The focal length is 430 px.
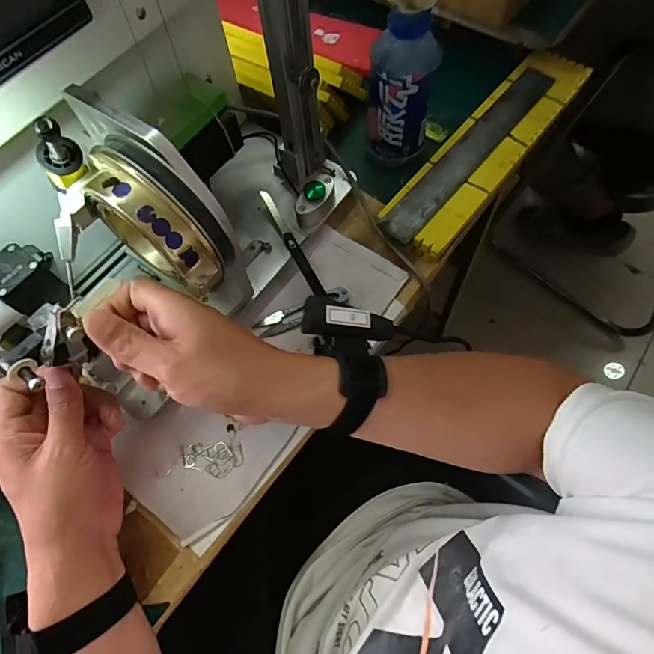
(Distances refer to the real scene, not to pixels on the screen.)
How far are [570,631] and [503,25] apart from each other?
0.56 metres

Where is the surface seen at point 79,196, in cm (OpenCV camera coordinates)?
(-17.3, -9.1, 30.2)

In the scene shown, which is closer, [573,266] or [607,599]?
[607,599]

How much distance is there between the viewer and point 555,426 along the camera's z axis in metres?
0.33

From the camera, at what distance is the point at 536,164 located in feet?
3.30

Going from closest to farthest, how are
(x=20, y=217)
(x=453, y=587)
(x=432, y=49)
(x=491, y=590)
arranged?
(x=491, y=590)
(x=453, y=587)
(x=20, y=217)
(x=432, y=49)

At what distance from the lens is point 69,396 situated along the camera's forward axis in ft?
1.08

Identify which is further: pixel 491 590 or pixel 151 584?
pixel 151 584

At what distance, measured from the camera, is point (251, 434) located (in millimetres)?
396

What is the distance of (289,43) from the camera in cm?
36.2

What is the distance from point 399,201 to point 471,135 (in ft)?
0.40

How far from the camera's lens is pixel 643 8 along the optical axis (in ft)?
2.12

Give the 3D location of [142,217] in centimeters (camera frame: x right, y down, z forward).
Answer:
(-11.8, -7.0, 27.7)

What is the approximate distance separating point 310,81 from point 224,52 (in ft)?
0.49

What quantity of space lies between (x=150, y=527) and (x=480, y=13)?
0.63 metres

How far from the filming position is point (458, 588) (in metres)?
0.34

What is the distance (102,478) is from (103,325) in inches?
4.89

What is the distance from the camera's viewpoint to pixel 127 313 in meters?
0.31

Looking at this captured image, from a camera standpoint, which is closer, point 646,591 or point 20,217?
point 646,591

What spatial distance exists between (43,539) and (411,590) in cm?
27.9

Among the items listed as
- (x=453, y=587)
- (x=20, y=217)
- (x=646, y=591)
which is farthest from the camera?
(x=20, y=217)

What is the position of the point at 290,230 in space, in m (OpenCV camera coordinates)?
(-0.039, -0.105, 0.468)

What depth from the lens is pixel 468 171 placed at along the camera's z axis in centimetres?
47.7
